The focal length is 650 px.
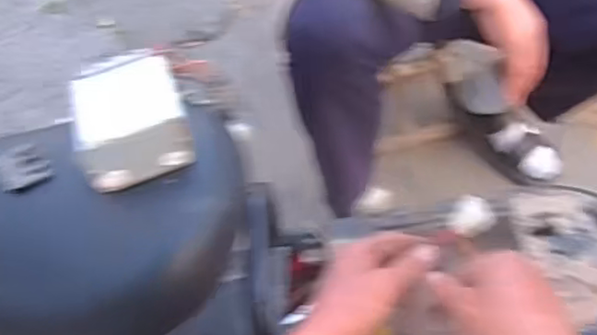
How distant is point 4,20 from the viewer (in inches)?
67.12

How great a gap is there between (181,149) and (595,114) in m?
1.243

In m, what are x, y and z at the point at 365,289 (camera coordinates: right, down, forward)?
(0.052, 0.093, 0.495)

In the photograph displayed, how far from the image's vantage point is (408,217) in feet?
2.036

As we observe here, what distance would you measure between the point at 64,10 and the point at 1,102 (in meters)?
0.319

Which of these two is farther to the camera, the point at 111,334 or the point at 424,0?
the point at 424,0

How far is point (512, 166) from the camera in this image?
1334mm

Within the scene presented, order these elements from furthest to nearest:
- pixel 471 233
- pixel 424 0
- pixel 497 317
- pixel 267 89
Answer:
pixel 267 89
pixel 424 0
pixel 471 233
pixel 497 317

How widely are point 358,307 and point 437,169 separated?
2.961 feet

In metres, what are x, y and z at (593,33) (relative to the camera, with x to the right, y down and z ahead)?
(0.517, -0.234, 1.113)

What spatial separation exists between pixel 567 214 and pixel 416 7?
415mm

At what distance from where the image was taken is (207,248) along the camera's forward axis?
443 millimetres

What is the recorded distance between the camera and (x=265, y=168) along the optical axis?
5.908ft

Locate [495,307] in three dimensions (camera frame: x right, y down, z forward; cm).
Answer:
(13.3, 9.4, 43.2)

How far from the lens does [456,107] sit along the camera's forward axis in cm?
142.4

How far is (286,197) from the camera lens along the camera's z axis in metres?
1.810

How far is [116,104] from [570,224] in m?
0.399

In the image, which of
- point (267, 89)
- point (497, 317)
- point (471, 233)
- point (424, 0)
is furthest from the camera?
point (267, 89)

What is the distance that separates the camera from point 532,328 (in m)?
0.411

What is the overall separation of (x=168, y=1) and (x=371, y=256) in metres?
1.453

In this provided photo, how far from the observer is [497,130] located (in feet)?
4.498

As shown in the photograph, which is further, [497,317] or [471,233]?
[471,233]
